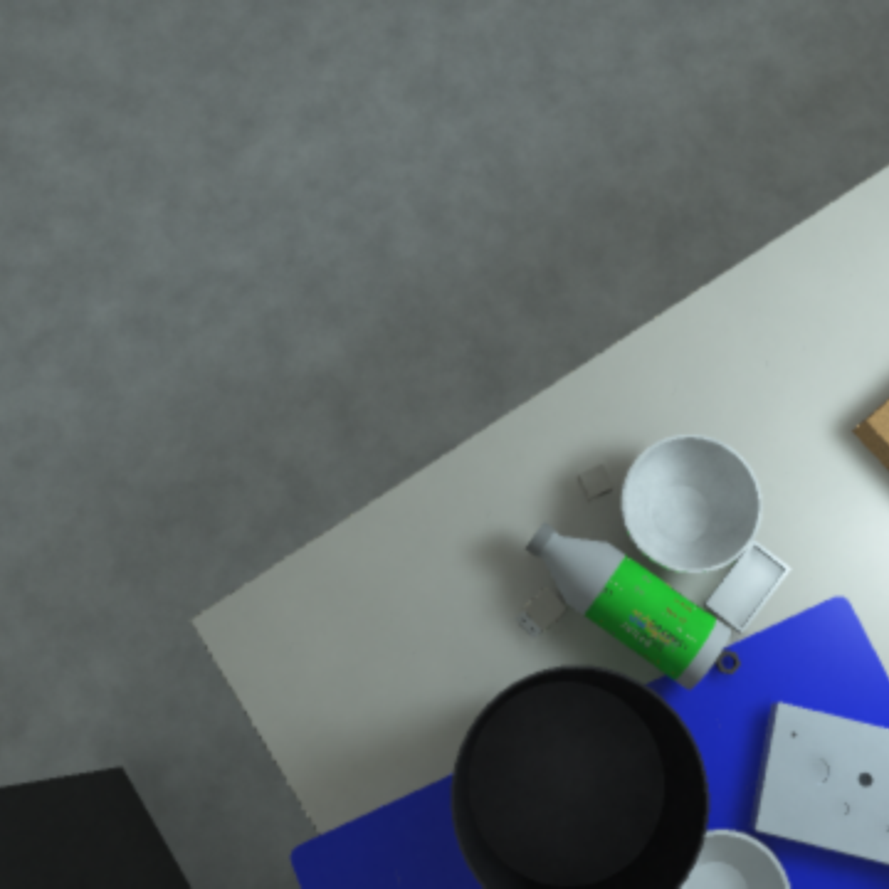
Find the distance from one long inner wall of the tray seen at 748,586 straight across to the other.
1.4 in.
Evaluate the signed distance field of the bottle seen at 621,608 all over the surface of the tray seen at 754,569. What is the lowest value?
0.6 in.
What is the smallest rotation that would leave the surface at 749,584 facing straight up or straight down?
0°.
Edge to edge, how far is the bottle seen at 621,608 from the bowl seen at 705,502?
0.4 in.
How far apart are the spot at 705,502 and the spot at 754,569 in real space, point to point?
2.9 in.
